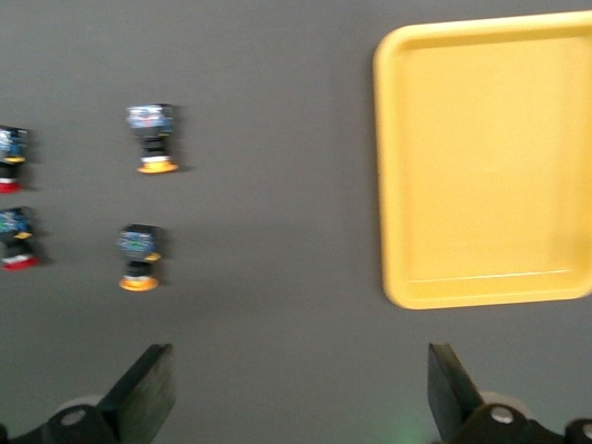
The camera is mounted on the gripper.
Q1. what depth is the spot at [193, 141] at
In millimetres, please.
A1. Depth: 518 millimetres.

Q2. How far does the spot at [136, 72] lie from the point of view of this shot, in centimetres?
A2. That's 49.8 centimetres.

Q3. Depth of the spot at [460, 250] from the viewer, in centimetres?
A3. Close to 53.6 centimetres.

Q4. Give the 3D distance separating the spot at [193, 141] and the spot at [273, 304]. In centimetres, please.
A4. 23.1 centimetres

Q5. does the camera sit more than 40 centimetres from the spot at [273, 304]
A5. yep

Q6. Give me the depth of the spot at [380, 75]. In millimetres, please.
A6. The camera is 454 millimetres from the spot at [380, 75].

